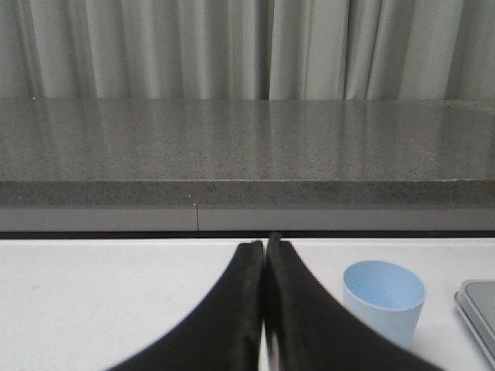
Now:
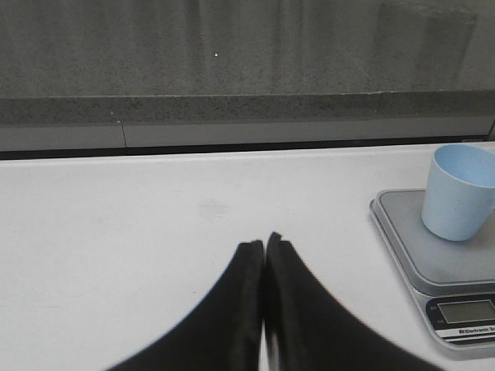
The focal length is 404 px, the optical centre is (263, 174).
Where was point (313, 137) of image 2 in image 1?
[385, 225]
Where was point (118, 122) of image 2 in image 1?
[194, 205]
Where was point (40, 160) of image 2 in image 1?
[120, 240]
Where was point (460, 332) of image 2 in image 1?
out of view
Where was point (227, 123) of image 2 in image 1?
[296, 208]
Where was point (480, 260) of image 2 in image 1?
out of view
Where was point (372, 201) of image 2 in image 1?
[456, 293]
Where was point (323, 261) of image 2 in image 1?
hidden
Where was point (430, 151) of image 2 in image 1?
out of view
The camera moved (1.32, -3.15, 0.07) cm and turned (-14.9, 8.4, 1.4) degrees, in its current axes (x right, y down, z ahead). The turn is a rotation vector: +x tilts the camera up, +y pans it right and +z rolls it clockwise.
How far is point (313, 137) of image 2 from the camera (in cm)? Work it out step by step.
Same point in image 1: (385, 225)
Lens distortion: small
Without the rotation = (385, 225) rotated by (14.9, -8.4, -1.4) degrees = (322, 117)
Shift in y = 117 − 137 = -20 px
Pixels from centre = 117 − 174 = -57 px
Depth = (focal length × move down − pixels from centre × move ahead) / shift = (404 × (-3.15) − (-57) × 0.07) / (-20) = (-1272.6 − (-3.99)) / (-20) = -1268.61 / (-20) = 63.4 cm
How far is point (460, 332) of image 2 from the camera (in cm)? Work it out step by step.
Same point in image 1: out of view, so can't triangulate
Depth ≈ 36.4 cm
